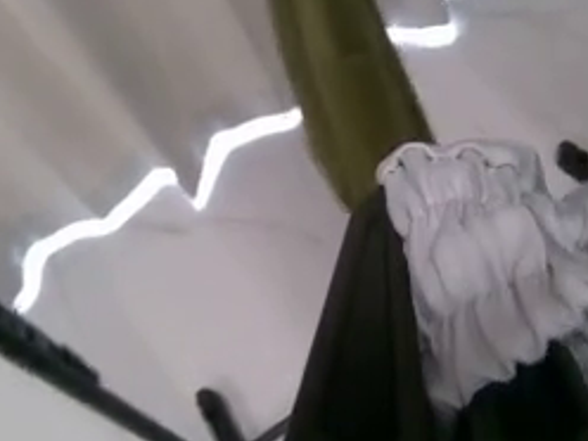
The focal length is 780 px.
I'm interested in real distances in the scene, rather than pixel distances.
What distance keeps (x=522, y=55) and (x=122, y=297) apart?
34.29 inches

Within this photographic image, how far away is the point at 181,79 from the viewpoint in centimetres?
139.8

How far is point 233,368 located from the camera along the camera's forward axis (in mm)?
1267

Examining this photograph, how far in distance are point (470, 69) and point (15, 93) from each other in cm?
80.7

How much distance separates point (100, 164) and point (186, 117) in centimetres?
17.9

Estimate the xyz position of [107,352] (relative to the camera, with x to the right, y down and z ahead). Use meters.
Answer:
(-0.322, 0.231, 1.367)

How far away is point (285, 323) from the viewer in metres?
1.28

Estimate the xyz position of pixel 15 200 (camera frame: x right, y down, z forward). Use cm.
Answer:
(-49.6, -3.6, 141.5)

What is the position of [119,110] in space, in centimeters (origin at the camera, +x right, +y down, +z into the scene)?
(-30.3, -19.5, 137.9)

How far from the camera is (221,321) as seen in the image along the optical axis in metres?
1.32

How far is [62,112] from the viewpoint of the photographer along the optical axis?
52.54 inches

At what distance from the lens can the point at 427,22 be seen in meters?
1.50

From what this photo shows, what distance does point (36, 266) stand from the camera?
59.58 inches

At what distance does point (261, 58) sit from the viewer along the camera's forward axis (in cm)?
141.7

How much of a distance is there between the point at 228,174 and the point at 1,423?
1.969 feet

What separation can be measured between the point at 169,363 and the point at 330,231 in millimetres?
355

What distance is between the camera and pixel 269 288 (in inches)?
52.25

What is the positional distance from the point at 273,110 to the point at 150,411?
617 mm
